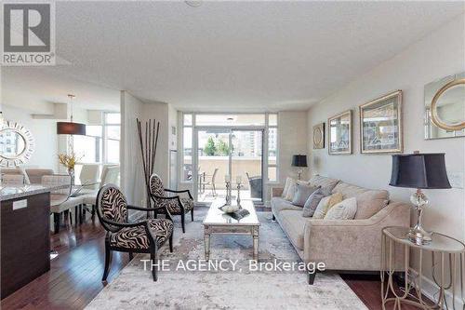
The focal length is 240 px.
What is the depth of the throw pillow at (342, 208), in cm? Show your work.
Edges: (327, 211), (356, 211)
Real span ≈ 32.7 cm
Span in the image = 356 - 327 = 29 px
Distance = focal length * real span / span in the image = 240 * 32.7 / 29 = 270.6 cm
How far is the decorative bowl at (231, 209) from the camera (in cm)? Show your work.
Edges: (220, 209), (239, 207)
Real span ≈ 27.1 cm
Span in the image = sqrt((239 - 220)^2 + (209 - 207)^2) = 19 px
Distance = focal length * real span / span in the image = 240 * 27.1 / 19 = 342.3 cm
